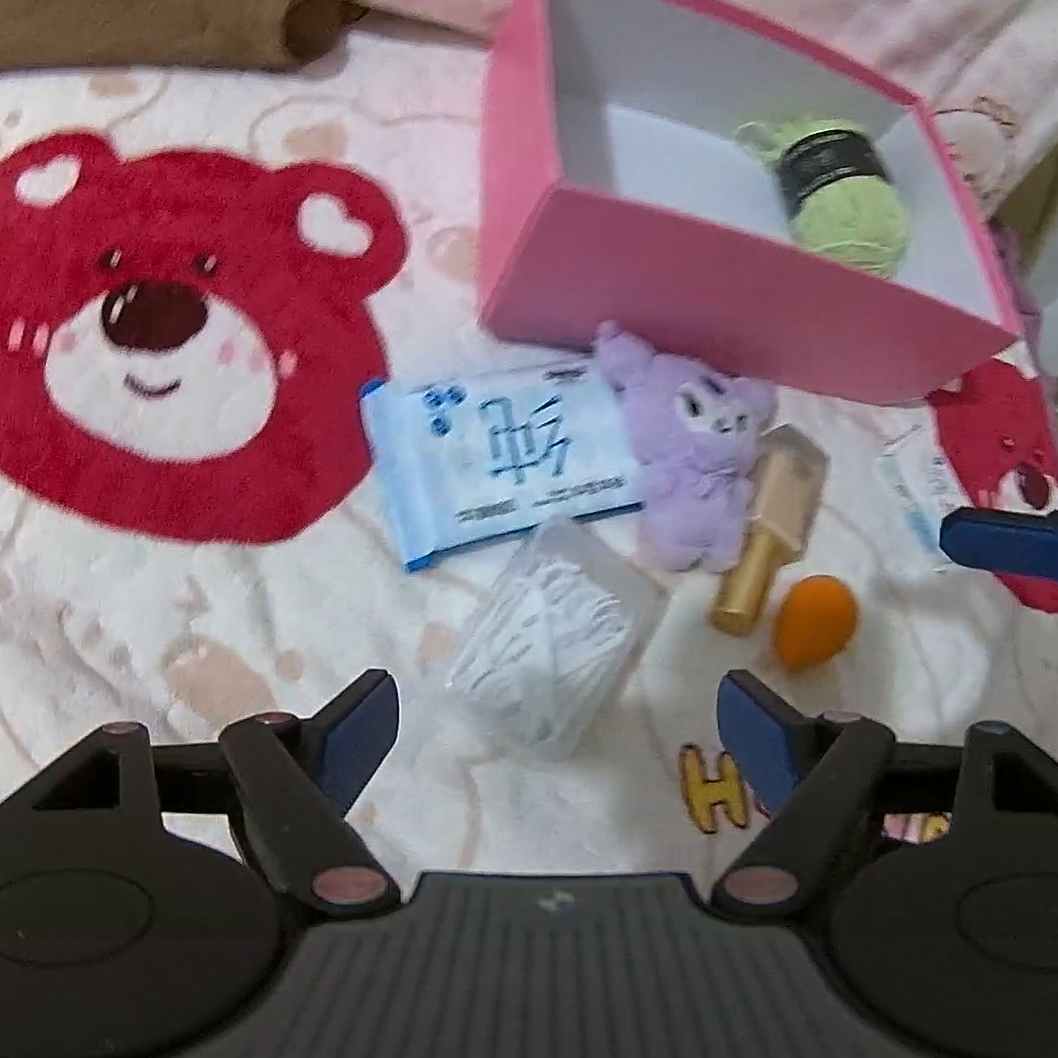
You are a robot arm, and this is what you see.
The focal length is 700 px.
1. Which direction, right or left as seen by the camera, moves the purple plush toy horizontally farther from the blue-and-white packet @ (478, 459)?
right
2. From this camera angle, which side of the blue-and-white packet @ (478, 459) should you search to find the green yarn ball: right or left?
right
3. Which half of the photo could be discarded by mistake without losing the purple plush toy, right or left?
left
